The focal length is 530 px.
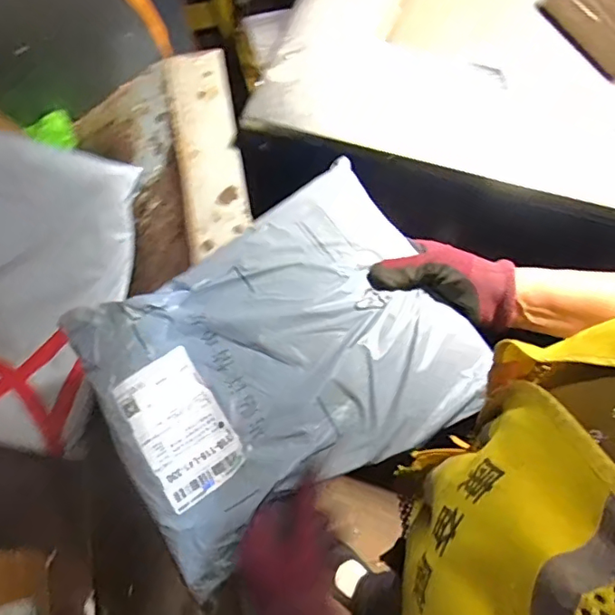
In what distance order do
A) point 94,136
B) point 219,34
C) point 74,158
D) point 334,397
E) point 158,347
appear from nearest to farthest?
point 334,397 → point 158,347 → point 74,158 → point 94,136 → point 219,34

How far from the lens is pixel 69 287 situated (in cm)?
60.7

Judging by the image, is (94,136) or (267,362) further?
(94,136)

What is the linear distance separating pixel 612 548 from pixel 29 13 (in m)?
0.76

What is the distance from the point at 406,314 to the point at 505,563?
0.24 meters

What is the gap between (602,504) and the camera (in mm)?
237

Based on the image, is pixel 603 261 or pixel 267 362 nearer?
pixel 267 362

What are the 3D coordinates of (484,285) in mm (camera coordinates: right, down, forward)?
(151, -19, 456)

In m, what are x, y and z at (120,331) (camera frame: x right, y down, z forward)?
(-0.175, 0.023, 0.500)

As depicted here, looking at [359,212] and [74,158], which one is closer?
[359,212]

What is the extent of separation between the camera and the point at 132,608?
513mm

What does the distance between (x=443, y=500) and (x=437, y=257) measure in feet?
0.74

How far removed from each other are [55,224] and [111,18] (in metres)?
0.27

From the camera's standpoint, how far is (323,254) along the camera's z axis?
49.0cm

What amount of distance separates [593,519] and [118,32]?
722mm

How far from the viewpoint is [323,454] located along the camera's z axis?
16.92 inches

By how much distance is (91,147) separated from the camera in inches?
29.12

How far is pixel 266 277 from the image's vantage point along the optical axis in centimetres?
49.5

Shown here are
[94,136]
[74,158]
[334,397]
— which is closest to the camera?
[334,397]

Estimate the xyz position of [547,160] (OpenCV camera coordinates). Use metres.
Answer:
(0.383, -0.234, 0.852)

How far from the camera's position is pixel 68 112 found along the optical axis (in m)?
0.77

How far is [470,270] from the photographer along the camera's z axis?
460 mm

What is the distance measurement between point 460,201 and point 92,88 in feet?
1.72
